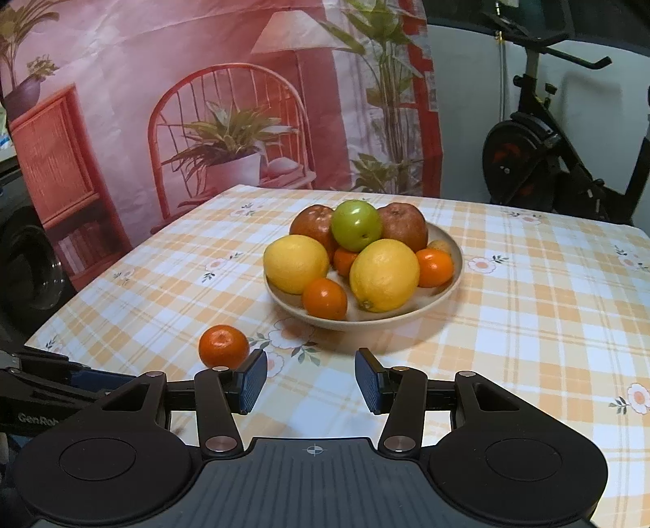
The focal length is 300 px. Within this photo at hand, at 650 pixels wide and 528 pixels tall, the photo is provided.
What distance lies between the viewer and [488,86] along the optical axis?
109.9 centimetres

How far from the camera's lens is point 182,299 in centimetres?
33.3

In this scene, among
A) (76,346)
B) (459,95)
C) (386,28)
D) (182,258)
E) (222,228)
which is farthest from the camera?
(459,95)

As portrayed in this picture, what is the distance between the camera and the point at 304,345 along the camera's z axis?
24.6cm

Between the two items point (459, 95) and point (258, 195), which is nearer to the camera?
point (258, 195)

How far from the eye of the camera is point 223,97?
23.79 inches

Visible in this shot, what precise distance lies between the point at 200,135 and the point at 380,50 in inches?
22.90

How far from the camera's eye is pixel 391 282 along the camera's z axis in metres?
0.225

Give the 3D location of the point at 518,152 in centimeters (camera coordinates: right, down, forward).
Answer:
(88.3, -56.3, 98.0)

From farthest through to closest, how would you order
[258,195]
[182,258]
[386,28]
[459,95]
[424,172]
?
[459,95] → [424,172] → [386,28] → [258,195] → [182,258]

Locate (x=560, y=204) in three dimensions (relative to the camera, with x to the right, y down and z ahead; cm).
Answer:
(102.7, -32.7, 90.1)

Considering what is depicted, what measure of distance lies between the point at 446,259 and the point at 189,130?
2.113 ft

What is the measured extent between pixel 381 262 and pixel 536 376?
0.499 feet

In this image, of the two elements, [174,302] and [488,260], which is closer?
[488,260]

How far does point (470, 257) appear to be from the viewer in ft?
0.995

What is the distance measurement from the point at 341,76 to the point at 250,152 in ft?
1.107

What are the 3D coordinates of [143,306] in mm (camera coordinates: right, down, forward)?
(-208, 27, 335)

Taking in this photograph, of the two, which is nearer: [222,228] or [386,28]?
[222,228]

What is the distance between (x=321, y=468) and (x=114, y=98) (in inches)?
30.54

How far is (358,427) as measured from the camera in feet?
0.581

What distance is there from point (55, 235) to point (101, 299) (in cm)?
39.7

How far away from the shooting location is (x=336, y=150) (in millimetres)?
806

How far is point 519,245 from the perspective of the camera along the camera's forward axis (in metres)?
0.303
